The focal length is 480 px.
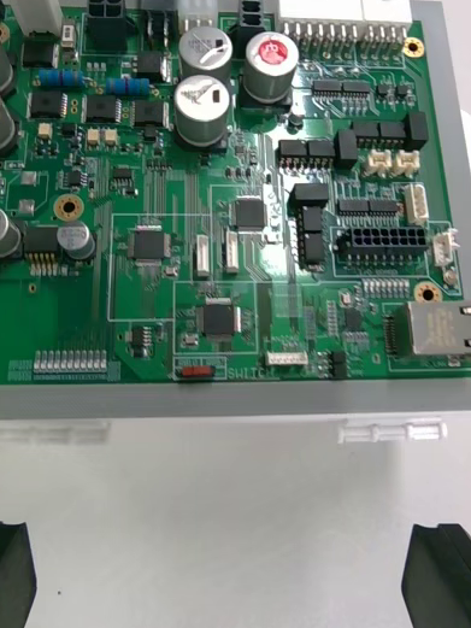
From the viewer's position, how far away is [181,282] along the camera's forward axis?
0.494ft

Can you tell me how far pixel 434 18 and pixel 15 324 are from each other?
0.19m

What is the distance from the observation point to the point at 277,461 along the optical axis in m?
0.30

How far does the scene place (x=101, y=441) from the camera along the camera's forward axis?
288 mm

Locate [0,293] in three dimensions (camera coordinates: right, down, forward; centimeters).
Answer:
(-7.3, -0.6, 14.5)

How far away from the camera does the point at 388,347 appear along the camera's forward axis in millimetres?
153

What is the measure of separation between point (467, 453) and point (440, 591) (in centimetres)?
24.8

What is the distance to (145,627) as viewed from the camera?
0.27 m

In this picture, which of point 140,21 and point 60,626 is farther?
point 60,626

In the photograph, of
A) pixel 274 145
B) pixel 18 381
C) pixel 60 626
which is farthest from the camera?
pixel 60 626

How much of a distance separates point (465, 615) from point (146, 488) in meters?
0.23

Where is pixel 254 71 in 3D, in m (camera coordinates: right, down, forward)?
(0.006, -0.080, 0.155)

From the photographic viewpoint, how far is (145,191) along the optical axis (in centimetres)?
15.6

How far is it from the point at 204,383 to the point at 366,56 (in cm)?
13.7

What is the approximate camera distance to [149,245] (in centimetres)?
15.1

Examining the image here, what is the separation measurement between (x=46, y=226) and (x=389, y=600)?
0.28m

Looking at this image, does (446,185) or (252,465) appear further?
(252,465)

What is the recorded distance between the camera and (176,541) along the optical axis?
281 mm

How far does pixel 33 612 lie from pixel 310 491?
0.569 feet

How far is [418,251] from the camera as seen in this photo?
153 mm

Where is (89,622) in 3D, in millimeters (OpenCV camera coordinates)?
(-83, 175, 266)

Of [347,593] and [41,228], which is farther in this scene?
[347,593]

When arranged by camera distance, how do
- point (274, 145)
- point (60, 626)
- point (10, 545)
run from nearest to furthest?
point (10, 545)
point (274, 145)
point (60, 626)
